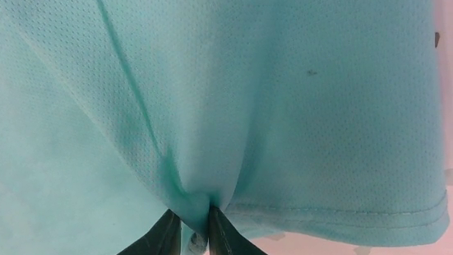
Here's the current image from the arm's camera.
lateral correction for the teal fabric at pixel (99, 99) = left by 35 mm
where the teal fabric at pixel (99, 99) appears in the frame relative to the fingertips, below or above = above
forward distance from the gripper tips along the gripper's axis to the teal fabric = 18 mm
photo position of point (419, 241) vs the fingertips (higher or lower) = lower
